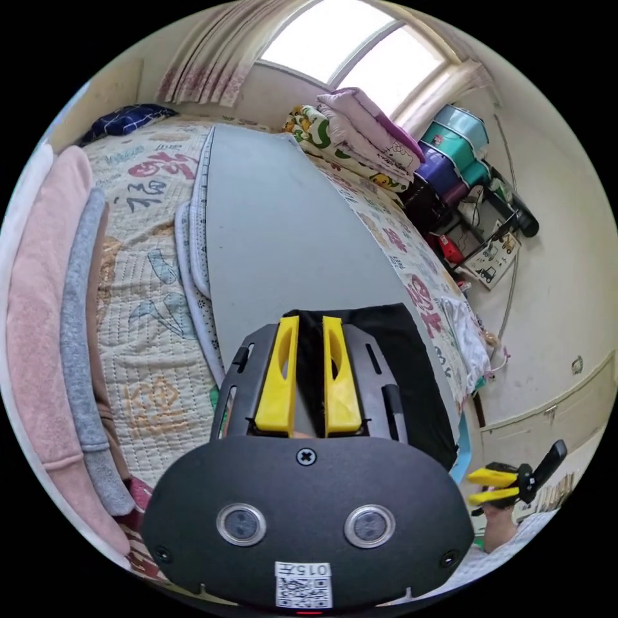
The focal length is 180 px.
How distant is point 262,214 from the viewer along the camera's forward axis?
0.35 meters

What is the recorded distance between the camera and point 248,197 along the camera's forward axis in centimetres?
36.4

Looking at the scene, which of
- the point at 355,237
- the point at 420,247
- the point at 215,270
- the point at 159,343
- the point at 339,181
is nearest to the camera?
the point at 159,343

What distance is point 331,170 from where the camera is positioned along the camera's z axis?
3.162ft

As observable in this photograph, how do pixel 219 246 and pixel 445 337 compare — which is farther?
pixel 445 337

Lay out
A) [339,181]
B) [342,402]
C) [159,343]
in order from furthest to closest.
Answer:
[339,181] → [159,343] → [342,402]

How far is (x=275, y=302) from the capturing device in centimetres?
26.4

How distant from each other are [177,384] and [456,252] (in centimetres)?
259.3

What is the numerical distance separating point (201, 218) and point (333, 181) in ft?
2.70

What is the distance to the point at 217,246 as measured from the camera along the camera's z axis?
0.851ft

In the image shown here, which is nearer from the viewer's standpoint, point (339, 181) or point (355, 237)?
point (355, 237)

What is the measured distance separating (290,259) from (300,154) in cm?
98.7

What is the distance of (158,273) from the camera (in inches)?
8.51

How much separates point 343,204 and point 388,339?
0.56 meters

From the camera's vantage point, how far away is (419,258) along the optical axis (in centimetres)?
85.6

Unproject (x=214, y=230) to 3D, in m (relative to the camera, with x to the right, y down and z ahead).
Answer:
(-0.167, -0.149, 0.271)

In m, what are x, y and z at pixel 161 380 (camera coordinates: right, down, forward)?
(-0.177, 0.077, 0.164)

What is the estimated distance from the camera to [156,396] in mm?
152

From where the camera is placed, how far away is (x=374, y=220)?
75.6cm

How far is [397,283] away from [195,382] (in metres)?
0.55

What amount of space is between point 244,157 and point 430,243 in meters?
2.25

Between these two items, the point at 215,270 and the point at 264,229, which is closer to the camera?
the point at 215,270

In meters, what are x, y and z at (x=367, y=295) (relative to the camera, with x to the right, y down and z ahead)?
(0.130, -0.045, 0.395)
